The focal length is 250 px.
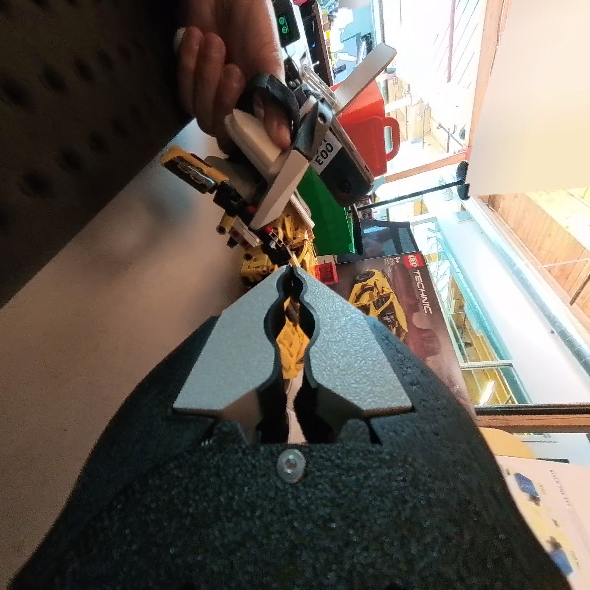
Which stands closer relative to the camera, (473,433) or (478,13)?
(473,433)

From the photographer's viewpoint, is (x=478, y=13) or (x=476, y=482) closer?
(x=476, y=482)

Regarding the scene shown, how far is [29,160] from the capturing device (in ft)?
0.31

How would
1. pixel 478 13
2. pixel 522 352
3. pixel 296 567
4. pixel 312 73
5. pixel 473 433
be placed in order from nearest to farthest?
pixel 296 567
pixel 473 433
pixel 312 73
pixel 522 352
pixel 478 13

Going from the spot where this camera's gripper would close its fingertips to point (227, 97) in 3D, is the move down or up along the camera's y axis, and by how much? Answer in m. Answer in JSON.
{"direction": "up", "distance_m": 0.126}

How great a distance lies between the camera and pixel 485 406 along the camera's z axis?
1.30 metres

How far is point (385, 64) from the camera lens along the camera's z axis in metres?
0.74

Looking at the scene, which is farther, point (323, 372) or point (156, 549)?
point (323, 372)

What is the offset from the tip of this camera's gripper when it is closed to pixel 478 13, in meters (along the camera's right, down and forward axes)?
(2.839, -4.344, 3.675)

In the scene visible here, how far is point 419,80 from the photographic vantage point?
486.3cm

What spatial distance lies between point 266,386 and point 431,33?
6787mm

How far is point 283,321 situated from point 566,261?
5.02 m

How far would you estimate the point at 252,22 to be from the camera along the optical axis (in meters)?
0.17

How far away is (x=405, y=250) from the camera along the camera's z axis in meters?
1.32

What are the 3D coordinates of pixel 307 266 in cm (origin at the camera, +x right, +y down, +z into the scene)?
(1.4, -3.3, 29.2)

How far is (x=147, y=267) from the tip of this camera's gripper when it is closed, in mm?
98

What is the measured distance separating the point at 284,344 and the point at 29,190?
0.21m

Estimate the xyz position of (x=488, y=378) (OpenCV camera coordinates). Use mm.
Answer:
(2955, 1274, 3781)

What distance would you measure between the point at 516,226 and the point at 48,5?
6.24 meters

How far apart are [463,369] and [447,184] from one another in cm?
261.6

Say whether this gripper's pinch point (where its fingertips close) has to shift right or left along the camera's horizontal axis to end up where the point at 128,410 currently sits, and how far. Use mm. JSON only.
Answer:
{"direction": "left", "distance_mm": 42}

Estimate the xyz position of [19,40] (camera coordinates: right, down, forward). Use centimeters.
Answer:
(-10.7, -9.9, 9.6)

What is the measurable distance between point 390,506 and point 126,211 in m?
0.19

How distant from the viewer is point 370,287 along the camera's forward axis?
606 millimetres

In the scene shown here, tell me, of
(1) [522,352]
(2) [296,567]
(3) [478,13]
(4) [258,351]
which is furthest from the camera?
(3) [478,13]

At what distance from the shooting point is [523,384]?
3163mm

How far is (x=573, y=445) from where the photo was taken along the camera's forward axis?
2.76m
